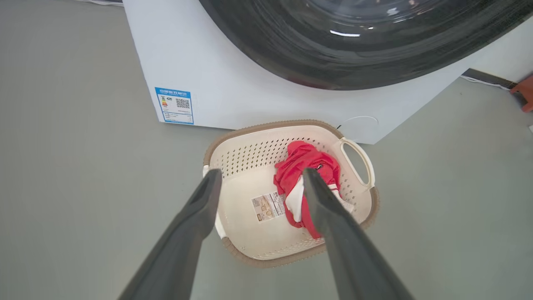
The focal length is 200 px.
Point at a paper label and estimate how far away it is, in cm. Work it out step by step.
Position in the image: (269, 208)
Endpoints: (266, 194), (273, 218)
Size in pixels = sqrt((273 - 266)**2 + (218 - 194)**2) = 25 px
True size ~ 5.4 cm
Distance = focal length * true size / size in pixels = 200 * 5.4 / 25 = 43.2 cm
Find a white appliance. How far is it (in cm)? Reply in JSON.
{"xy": [213, 90], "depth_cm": 39.3}
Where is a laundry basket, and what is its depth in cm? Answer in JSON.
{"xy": [269, 244], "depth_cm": 40.8}
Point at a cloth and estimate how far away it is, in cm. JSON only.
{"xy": [306, 157], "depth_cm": 41.0}
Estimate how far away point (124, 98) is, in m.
0.514
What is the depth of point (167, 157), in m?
0.460
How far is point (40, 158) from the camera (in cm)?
39.9
